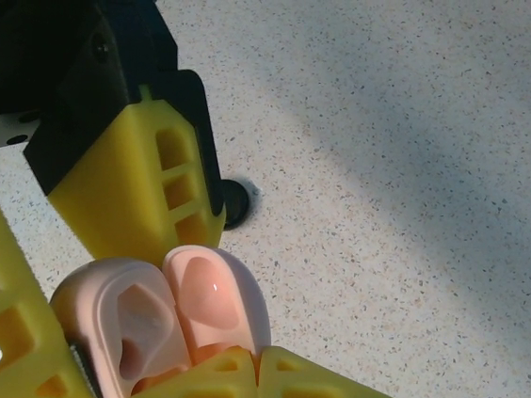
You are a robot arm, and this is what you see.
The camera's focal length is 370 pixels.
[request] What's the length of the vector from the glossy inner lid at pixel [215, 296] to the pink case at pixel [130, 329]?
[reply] 20 millimetres.
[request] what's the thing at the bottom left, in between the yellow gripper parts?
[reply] it's a small pink hinged case that's open, with rounded hollows inside.
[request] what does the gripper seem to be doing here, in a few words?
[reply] handling a small open case
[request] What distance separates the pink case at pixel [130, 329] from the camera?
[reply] 80 millimetres.
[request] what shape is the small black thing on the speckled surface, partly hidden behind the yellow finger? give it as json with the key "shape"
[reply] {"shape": "round"}
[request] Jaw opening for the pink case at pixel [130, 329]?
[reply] 22 millimetres.
